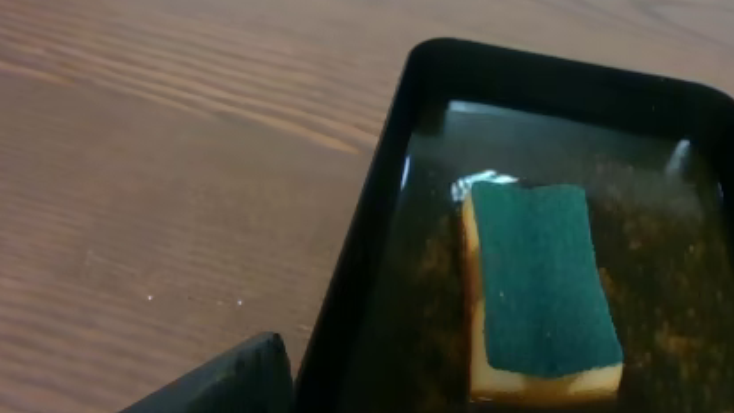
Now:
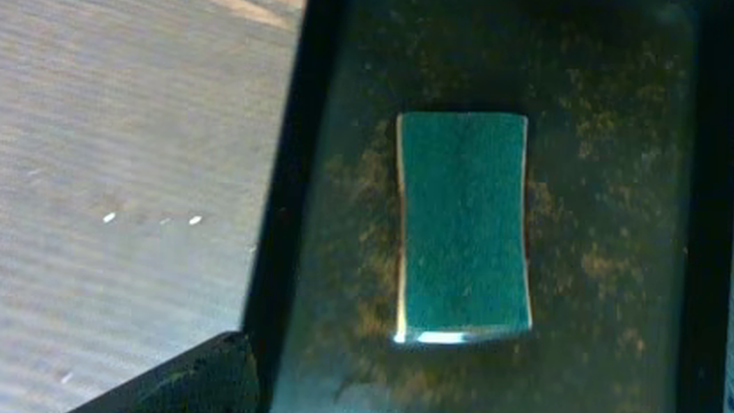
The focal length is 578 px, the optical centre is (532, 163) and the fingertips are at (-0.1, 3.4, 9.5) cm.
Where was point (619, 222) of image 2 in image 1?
[684, 303]
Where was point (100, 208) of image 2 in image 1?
[150, 285]
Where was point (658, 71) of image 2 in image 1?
[684, 187]
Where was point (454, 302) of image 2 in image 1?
[538, 343]
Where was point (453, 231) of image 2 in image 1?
[529, 282]
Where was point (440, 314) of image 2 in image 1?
[524, 354]
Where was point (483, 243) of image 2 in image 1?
[560, 290]
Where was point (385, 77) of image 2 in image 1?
[445, 183]
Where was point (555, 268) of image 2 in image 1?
[630, 345]
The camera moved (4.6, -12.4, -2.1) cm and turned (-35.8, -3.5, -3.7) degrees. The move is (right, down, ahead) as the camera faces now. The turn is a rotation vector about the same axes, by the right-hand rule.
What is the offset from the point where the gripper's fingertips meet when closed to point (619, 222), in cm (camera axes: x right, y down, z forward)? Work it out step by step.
Match in image 1: (684, 303)
Lens distortion: small
With the camera's turn undone = (684, 303) rotated by (35.8, 3.5, 3.7) degrees = (734, -61)
Shift in y = -61 − 222 = -283 px
Pixels from centre = -61 − 163 = -224 px
Depth = (focal length × move down − pixels from centre × move ahead) / shift = (578 × (-12.4) − (-224) × (-2.1)) / (-283) = (-7167.2 − 470.4) / (-283) = -7637.6 / (-283) = 27.0 cm
Right of the camera = (x − centre x) × depth / focal length = (619 − 532) × 27.0 / 578 = 4.1 cm
Down from the camera = (y − centre y) × depth / focal length = (222 − 163) × 27.0 / 578 = 2.8 cm
From the fingertips = (right, down, depth) − fingertips = (4.1, 2.8, 27.0) − (-0.1, 3.4, 9.5) = (4.2, -0.6, 17.5) cm
Between the fingers? no
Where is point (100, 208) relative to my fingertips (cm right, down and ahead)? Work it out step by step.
Match in image 1: (150, 285)
Lens distortion: small
With the camera's turn undone = (150, 285) rotated by (35.8, 3.5, 3.7) degrees = (176, -117)
Shift in y = -117 − 208 = -325 px
Pixels from centre = -117 − 163 = -280 px
Depth = (focal length × move down − pixels from centre × move ahead) / shift = (578 × (-12.4) − (-280) × (-2.1)) / (-325) = (-7167.2 − 588) / (-325) = -7755.2 / (-325) = 23.9 cm
Right of the camera ≈ -18.1 cm
Down from the camera ≈ 1.9 cm
From the fingertips = (right, down, depth) − fingertips = (-18.1, 1.9, 23.9) − (-0.1, 3.4, 9.5) = (-18.0, -1.5, 14.4) cm
Between the fingers? no
